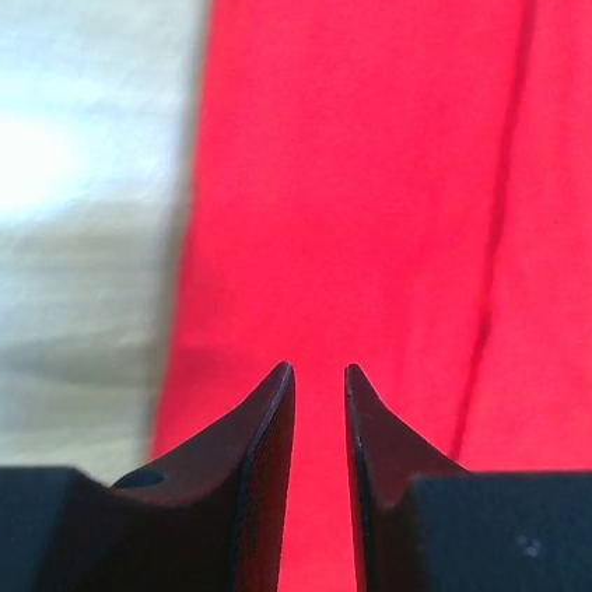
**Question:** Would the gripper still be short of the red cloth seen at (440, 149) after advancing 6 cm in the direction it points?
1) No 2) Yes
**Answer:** 2)

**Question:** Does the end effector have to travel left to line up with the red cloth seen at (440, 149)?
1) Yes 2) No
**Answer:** 2)

